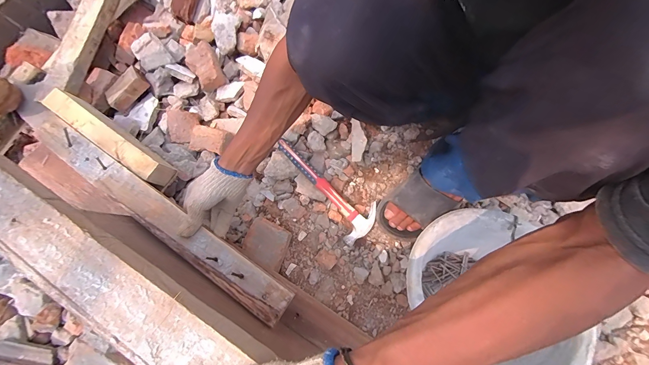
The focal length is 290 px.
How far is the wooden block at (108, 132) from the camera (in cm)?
57.2
